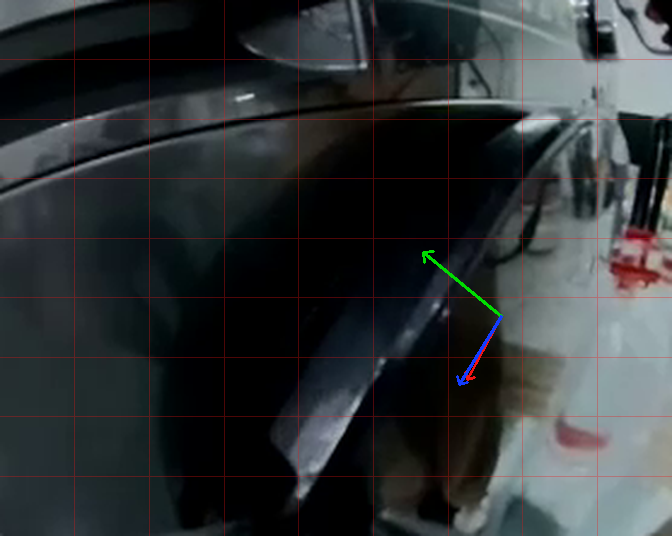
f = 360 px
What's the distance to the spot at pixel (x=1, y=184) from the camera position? 7.8 centimeters
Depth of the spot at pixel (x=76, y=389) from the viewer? 10.2 centimeters
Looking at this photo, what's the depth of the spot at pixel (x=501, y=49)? 17.7 centimeters
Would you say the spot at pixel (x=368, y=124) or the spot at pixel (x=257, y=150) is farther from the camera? the spot at pixel (x=368, y=124)
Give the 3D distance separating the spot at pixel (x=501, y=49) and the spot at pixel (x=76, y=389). 24.6 centimeters
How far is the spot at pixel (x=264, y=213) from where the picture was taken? 12.7 centimeters
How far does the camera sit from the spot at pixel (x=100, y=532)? 11.8 centimeters
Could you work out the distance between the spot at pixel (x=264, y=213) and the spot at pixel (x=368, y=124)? 5.4 centimeters
